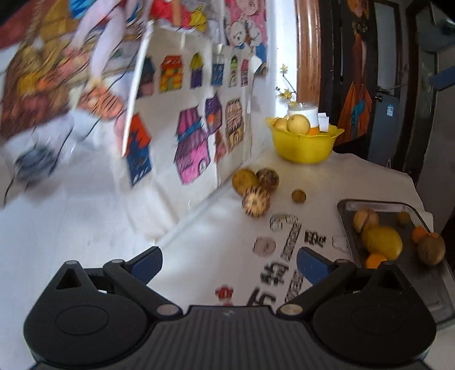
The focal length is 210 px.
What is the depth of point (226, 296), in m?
0.238
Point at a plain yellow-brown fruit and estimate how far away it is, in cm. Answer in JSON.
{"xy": [297, 122], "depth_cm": 44.9}
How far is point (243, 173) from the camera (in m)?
0.405
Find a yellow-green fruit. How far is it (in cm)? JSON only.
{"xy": [380, 239], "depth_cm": 24.6}
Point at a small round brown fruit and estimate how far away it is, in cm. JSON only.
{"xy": [269, 180], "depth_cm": 41.2}
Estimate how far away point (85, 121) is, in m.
0.155
